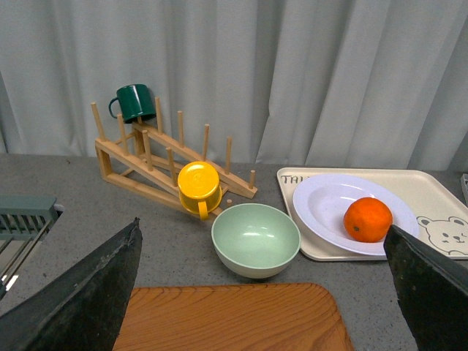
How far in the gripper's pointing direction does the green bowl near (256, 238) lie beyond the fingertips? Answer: Roughly 0.304 meters
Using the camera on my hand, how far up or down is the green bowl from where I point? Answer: Down: 0.269 meters
